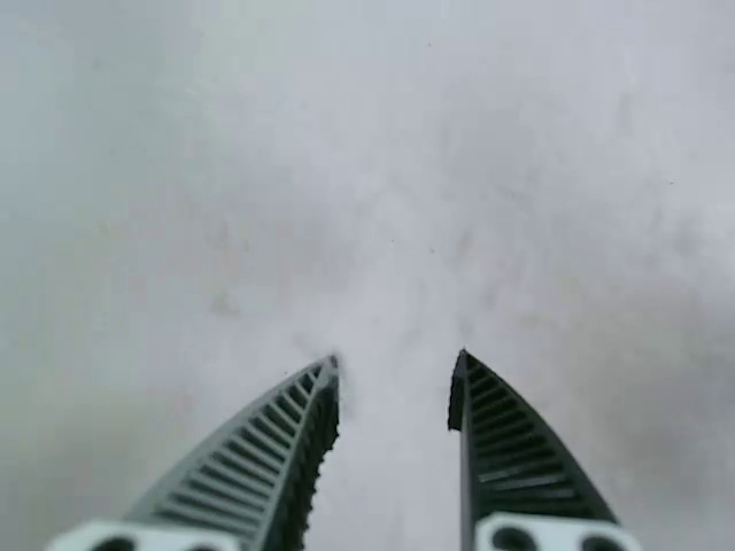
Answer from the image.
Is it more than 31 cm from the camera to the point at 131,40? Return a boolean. False
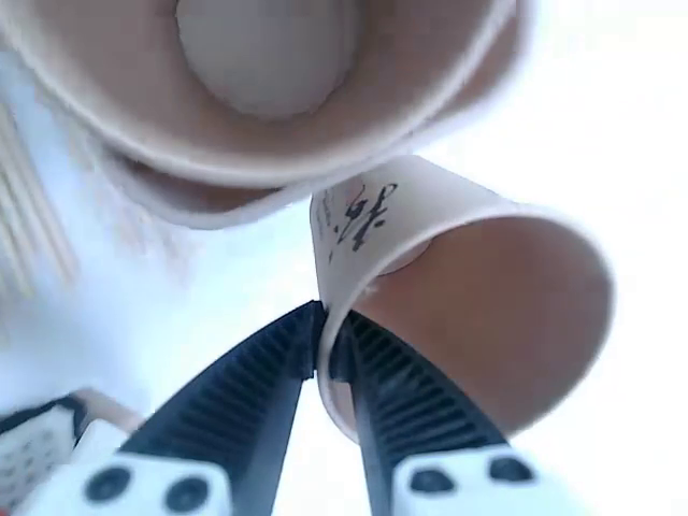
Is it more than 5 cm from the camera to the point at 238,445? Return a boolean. True
